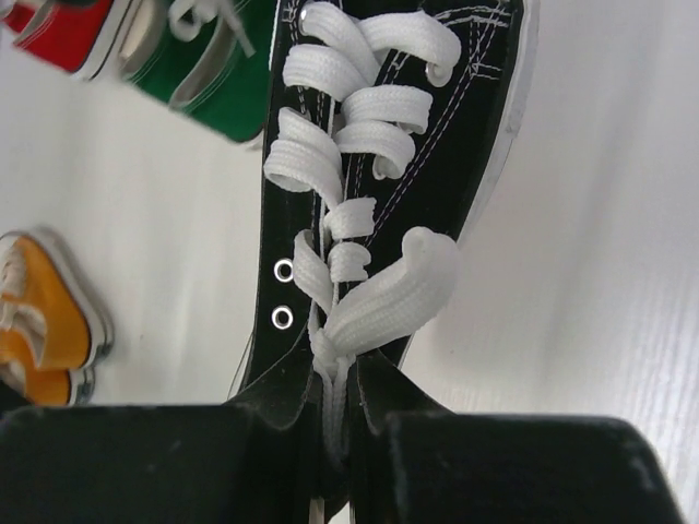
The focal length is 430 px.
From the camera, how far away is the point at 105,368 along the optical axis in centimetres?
50.7

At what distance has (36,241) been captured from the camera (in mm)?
547

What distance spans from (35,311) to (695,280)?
595 millimetres

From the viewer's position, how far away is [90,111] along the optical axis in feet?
1.764

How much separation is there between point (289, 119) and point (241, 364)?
0.317m

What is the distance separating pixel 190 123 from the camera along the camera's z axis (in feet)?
1.446

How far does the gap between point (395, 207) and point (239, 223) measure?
298 mm

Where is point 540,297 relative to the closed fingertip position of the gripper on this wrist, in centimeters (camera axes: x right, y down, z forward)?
(12.4, 0.0, 12.0)

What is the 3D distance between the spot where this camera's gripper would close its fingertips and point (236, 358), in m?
0.278

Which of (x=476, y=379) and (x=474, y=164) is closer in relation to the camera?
(x=474, y=164)

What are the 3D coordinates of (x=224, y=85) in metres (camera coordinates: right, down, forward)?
(-0.085, -0.123, 0.291)

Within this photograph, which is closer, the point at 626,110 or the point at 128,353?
the point at 626,110

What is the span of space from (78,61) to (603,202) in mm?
507

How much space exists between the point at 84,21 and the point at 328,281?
1.552 feet

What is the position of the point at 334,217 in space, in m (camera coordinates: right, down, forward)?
(-0.004, -0.013, 0.120)

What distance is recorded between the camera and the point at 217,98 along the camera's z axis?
29.3 cm

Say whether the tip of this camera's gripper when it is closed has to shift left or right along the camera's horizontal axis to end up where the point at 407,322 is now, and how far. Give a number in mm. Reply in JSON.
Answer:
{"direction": "right", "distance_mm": 18}

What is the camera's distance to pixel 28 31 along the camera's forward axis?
42.5 cm

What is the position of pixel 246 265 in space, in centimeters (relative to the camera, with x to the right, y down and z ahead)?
(-9.5, 0.0, 39.5)

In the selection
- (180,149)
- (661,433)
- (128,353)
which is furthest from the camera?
(128,353)

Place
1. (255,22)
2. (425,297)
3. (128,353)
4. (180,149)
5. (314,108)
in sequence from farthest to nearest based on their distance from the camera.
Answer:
(128,353) → (180,149) → (255,22) → (314,108) → (425,297)

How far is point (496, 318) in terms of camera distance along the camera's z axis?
0.283 m

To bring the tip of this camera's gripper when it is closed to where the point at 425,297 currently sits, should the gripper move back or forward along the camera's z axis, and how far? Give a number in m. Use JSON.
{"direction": "back", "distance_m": 0.049}

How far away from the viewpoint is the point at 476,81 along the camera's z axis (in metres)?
0.126

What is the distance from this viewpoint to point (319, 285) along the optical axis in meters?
0.120

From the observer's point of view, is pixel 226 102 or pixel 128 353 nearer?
pixel 226 102

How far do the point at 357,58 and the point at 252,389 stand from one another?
9.5 centimetres
